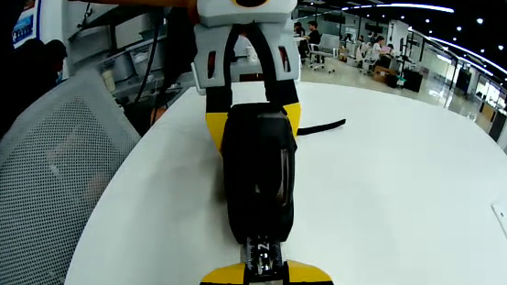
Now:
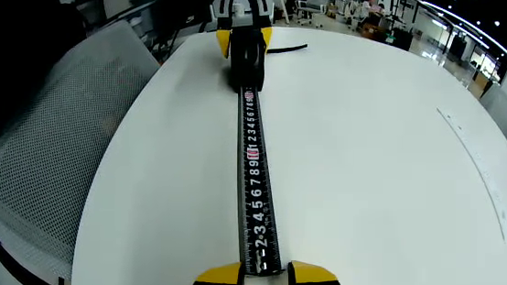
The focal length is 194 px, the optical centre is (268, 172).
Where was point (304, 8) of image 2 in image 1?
[316, 52]
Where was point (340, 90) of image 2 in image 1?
[399, 222]
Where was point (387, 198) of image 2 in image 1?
out of view
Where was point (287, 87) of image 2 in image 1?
[322, 229]
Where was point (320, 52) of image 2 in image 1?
[359, 131]
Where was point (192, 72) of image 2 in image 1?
[172, 168]
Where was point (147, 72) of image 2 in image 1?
[121, 149]
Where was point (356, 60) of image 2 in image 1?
[403, 142]
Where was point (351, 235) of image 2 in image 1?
out of view
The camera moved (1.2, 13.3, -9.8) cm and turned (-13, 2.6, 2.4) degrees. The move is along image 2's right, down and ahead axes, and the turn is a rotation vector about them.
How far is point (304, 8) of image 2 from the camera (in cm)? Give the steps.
Same point in image 1: (316, 52)
Lens distortion: too large to triangulate
Estimated depth ≈ 302.3 cm
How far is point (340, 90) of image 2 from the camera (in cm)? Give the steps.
Same point in image 1: (399, 222)
Lens distortion: too large to triangulate
Estimated depth ≈ 26.5 cm
